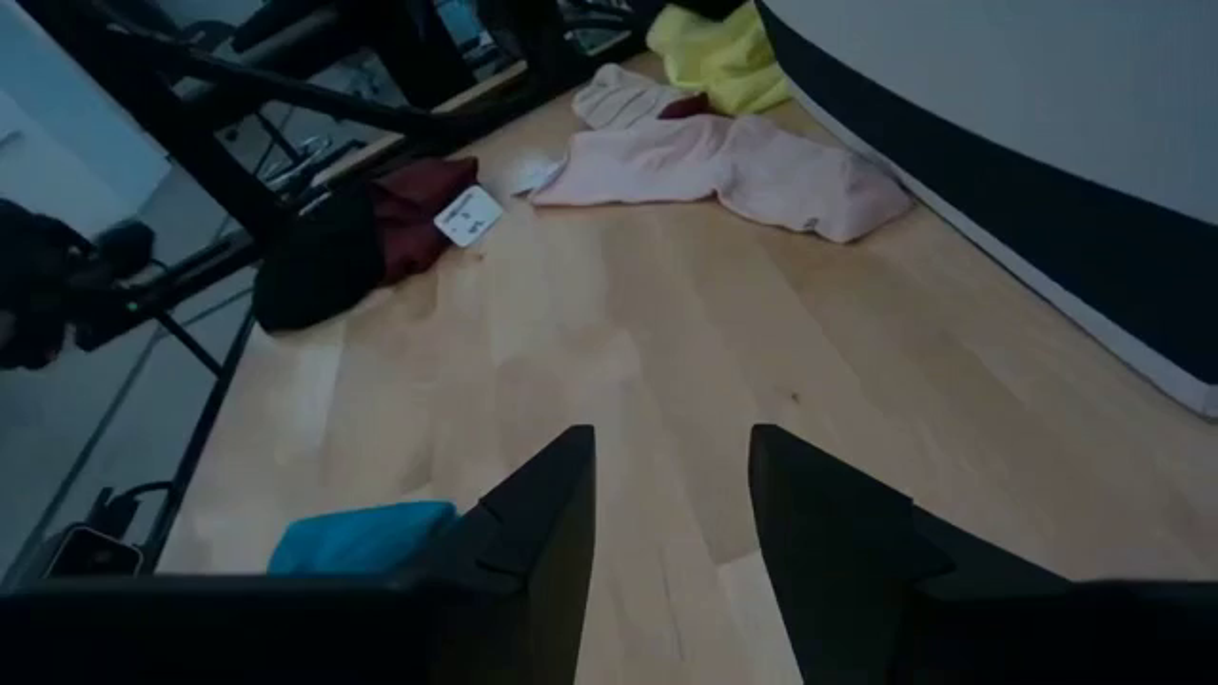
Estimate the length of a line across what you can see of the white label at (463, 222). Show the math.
Physical span ≈ 4.8 cm
Endpoints: (448, 237), (489, 197)
Span in the image = sqrt((489 - 448)^2 + (237 - 197)^2) = 57 px
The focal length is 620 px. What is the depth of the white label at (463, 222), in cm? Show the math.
Distance = focal length * physical span / span in the image = 620 * 4.8 / 57 = 52.2 cm
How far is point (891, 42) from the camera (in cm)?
23.6
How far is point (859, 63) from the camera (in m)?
0.277
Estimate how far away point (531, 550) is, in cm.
6.3
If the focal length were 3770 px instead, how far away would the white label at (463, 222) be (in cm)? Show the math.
Distance = focal length * physical span / span in the image = 3770 * 4.8 / 57 = 317.5 cm
